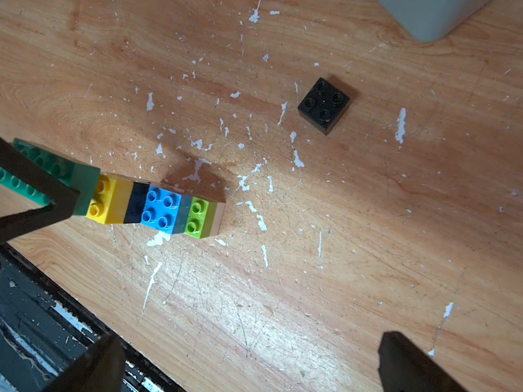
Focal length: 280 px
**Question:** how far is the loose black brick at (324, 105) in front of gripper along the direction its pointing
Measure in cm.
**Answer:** Approximately 17.9 cm.

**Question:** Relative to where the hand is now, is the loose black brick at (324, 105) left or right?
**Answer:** I'd say right.

